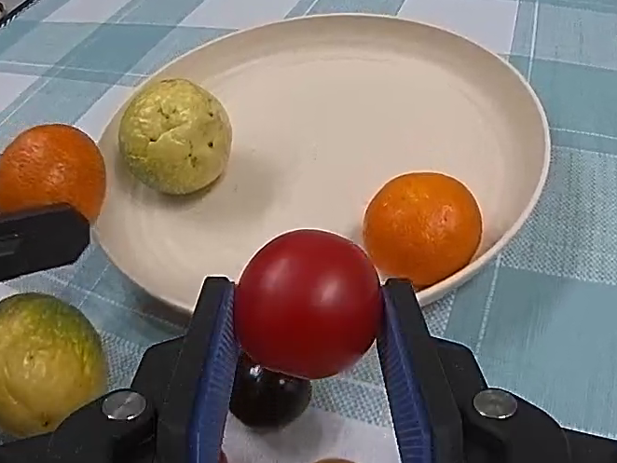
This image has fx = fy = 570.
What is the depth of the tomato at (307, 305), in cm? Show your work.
Physical size ≈ 3.0 cm
Endpoints: (290, 376), (326, 232)
Size in pixels = √((326 − 290)² + (376 − 232)²) = 148 px
Depth = focal length × physical size / size in pixels = 570 × 3.0 / 148 = 11.6 cm
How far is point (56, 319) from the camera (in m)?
0.160
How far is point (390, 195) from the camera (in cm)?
19.1
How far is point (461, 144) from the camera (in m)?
0.245
